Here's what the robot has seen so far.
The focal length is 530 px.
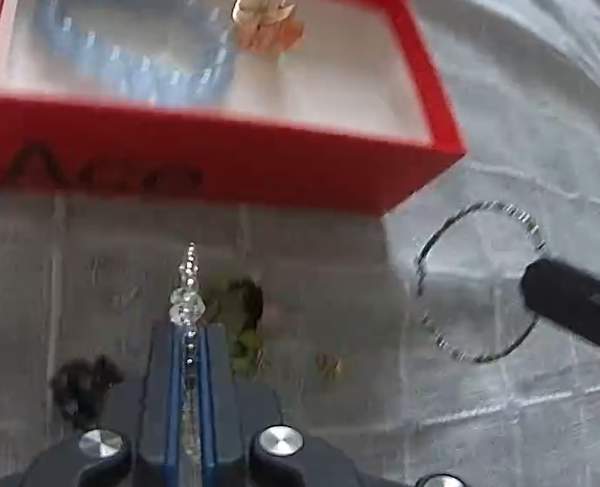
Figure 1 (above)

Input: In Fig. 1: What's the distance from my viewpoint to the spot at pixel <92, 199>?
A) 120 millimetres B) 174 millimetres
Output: B)
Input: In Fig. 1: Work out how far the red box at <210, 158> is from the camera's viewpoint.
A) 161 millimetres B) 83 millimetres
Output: A)
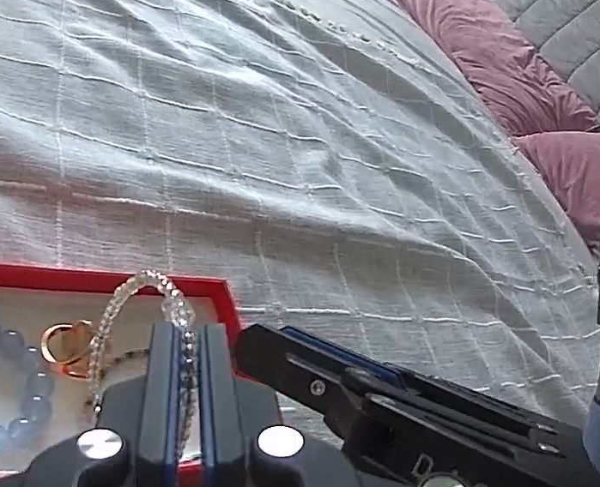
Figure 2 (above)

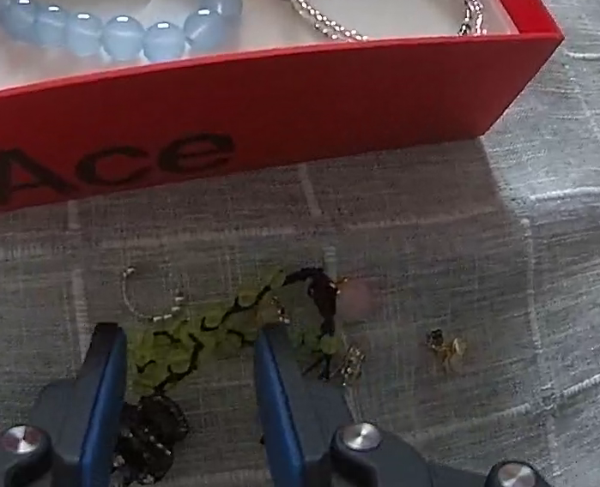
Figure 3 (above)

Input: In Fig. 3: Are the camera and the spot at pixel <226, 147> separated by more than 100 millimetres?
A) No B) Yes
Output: B)
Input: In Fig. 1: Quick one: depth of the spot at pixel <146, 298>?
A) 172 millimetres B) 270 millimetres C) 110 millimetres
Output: A)
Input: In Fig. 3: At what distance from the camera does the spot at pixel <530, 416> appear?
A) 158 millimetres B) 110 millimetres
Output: A)
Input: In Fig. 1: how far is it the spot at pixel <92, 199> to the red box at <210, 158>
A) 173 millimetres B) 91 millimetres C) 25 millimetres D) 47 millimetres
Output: D)
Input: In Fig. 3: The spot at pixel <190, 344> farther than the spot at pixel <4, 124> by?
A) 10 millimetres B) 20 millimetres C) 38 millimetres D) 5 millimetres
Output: C)
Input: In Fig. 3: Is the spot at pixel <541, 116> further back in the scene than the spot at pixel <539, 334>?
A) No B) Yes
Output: B)
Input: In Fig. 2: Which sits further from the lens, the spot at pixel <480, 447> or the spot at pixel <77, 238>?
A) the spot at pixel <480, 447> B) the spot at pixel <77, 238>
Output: B)
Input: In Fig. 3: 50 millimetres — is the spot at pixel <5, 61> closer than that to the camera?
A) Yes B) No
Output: B)
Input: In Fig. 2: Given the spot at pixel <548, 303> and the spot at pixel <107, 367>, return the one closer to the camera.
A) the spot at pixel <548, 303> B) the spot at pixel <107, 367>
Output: B)
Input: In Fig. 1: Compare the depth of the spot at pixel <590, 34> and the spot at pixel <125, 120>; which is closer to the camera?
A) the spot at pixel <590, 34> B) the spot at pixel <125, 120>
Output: B)
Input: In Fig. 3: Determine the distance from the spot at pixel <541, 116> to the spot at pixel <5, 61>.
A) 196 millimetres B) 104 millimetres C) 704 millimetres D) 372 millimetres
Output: A)
